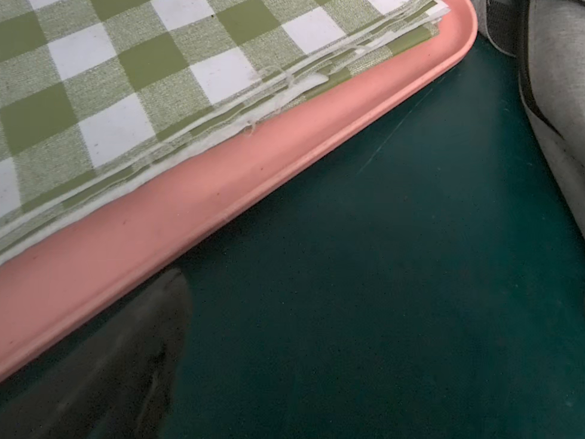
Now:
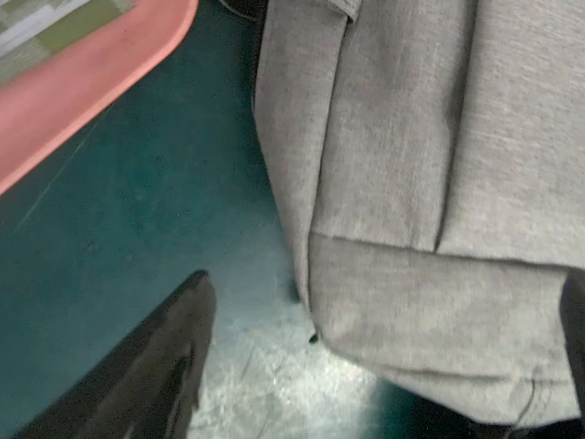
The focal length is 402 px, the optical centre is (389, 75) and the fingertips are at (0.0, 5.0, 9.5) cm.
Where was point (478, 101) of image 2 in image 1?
out of view
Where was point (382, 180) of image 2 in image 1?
out of view
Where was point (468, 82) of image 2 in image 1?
out of view
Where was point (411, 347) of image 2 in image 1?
out of view
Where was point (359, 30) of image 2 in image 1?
out of view
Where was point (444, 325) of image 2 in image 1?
out of view
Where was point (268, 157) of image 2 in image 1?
[551, 106]
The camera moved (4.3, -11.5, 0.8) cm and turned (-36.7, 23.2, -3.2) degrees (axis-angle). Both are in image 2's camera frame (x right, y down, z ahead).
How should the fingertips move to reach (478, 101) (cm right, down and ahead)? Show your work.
In image 1: out of view, so can't triangulate
Depth by eye ~ 13.9 cm
Right of the camera = (x - centre x) * depth / focal length = (478 - 389) * 13.9 / 402 = 3.1 cm
Down from the camera = (y - centre y) * depth / focal length = (101 - 75) * 13.9 / 402 = 0.9 cm
Offset = (right, down, depth) - fingertips = (3.1, 0.9, 13.9) - (0.0, 5.0, 9.5) = (3.1, -4.1, 4.4) cm
Would closing now pinch that exact spot? no
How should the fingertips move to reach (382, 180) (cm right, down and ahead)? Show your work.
In image 1: out of view, so can't triangulate
Depth by eye ~ 13.6 cm
Right of the camera ~ -0.3 cm
Down from the camera ~ 3.3 cm
Offset = (right, down, depth) - fingertips = (-0.3, 3.3, 13.6) - (0.0, 5.0, 9.5) = (-0.3, -1.7, 4.1) cm
Would closing now pinch that exact spot? no
